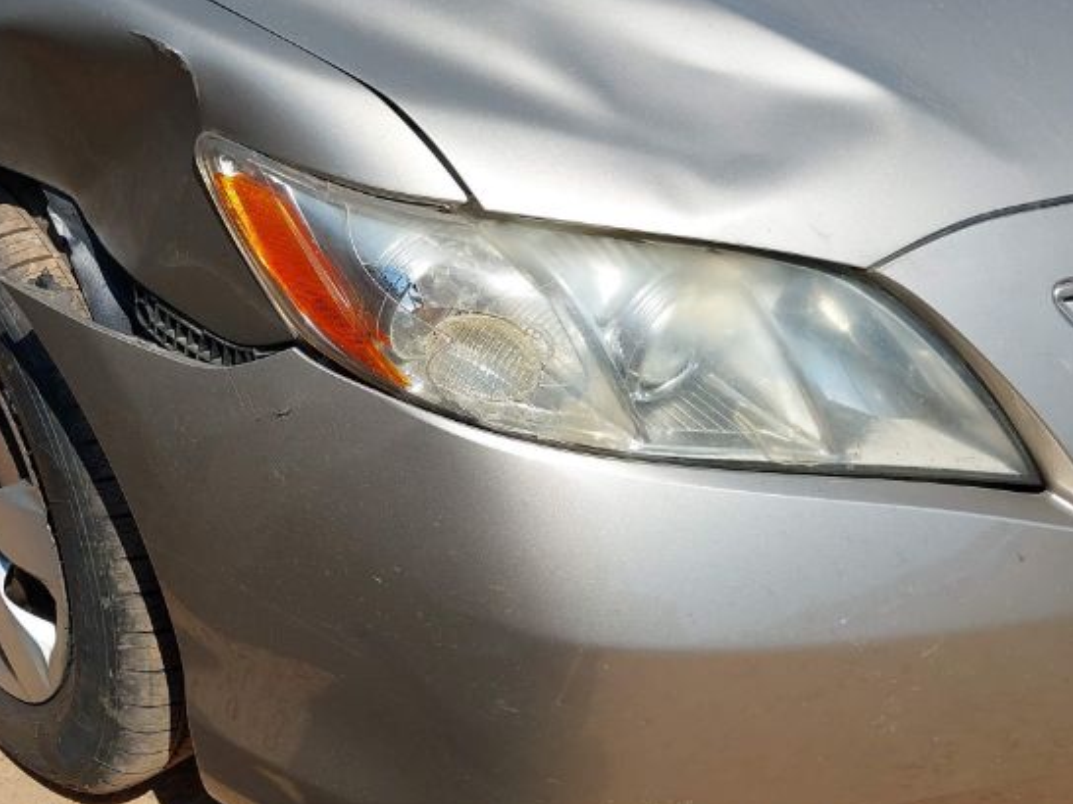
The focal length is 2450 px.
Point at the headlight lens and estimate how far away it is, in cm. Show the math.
Pixel: (613, 332)
Endpoints: (236, 238), (1024, 455)
Size in pixels = √((1024 − 236)² + (455 − 238)²) = 817 px
Real size ≈ 64.7 cm
Distance from the camera = focal length × real size / size in pixels = 2450 × 64.7 / 817 = 194.0 cm
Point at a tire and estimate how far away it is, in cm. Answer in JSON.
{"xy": [32, 442], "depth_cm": 223.4}
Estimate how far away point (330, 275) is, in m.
1.974
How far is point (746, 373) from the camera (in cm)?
193.4
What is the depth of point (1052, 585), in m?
1.896
